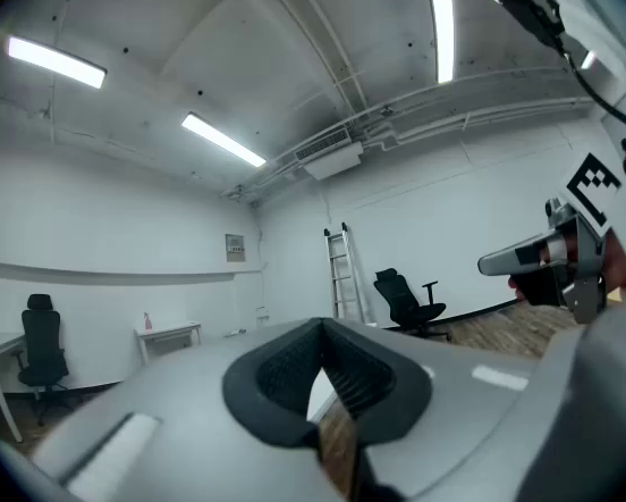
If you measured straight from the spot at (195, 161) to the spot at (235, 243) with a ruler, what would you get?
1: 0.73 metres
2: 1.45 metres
2

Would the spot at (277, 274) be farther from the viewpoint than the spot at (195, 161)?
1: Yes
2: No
1

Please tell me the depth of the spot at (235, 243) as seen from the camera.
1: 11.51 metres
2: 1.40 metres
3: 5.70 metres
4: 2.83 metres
4

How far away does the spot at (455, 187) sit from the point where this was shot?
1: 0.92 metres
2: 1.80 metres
2

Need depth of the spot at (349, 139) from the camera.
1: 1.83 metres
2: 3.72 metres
1

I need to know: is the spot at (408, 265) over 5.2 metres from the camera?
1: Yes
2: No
2

